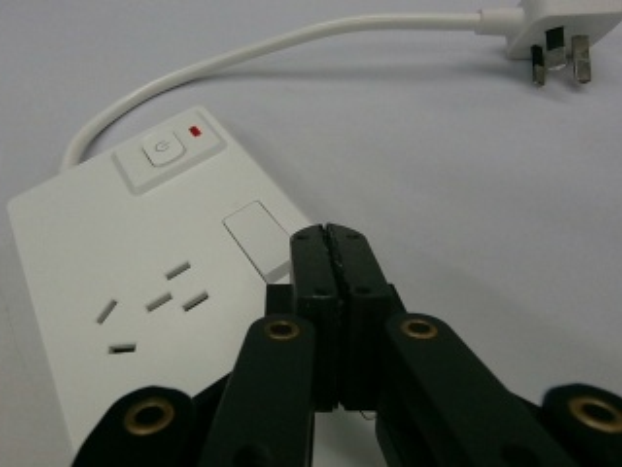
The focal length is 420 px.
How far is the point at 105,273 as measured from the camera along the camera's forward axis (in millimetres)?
126

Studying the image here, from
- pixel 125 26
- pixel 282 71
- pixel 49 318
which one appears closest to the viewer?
pixel 49 318

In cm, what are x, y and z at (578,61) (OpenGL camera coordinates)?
(11.2, 7.3, -18.3)

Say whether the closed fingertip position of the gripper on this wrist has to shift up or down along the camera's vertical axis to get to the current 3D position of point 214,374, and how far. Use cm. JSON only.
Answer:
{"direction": "down", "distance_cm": 2.8}

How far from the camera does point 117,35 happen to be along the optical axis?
0.26 metres

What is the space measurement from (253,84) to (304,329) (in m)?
0.17

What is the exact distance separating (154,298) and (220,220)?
3.1 centimetres

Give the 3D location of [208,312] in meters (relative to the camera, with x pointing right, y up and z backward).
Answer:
(-0.028, -0.022, -0.115)

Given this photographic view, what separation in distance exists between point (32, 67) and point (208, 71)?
0.13 metres

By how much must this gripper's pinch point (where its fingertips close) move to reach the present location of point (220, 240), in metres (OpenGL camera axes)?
(-0.031, 0.004, -0.016)

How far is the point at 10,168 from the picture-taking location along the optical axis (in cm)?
19.7

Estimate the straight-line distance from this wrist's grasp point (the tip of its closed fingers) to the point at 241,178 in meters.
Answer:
0.05

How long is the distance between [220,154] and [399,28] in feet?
0.34

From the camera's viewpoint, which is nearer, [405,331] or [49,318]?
[405,331]

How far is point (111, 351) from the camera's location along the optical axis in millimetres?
112

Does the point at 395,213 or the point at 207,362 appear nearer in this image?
the point at 207,362

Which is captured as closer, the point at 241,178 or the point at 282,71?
the point at 241,178

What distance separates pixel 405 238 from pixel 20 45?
0.28m

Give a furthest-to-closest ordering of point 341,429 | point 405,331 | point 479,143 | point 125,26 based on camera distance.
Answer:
point 125,26
point 479,143
point 341,429
point 405,331

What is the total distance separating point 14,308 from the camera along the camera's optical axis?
0.15m

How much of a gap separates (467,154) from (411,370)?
0.13 meters

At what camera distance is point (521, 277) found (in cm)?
13.9

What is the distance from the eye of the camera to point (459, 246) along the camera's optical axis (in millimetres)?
149

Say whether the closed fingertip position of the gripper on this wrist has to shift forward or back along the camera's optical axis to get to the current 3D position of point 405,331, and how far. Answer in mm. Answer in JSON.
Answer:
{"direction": "back", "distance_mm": 42}

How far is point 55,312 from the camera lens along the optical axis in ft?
0.39

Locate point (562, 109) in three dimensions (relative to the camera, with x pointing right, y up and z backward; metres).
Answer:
(0.106, 0.052, -0.182)

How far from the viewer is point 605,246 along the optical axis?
143mm
